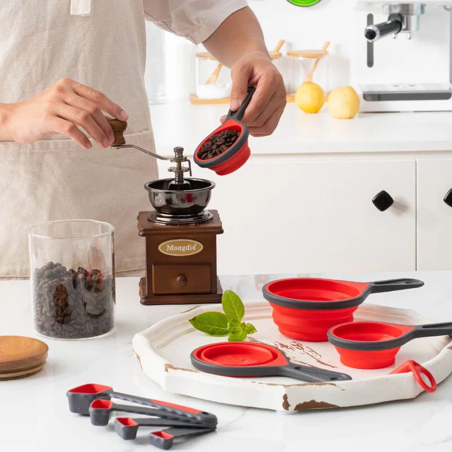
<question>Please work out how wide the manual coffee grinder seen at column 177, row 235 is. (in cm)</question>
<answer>9.3 cm.</answer>
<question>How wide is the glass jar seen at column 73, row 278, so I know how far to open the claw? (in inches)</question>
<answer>3.5 in.</answer>
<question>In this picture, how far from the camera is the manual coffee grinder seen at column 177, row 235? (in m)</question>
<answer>1.274 m.</answer>
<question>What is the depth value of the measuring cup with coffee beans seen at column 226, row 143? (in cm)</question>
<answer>127.7 cm.</answer>
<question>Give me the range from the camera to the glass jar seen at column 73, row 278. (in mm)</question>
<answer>1137 mm.</answer>
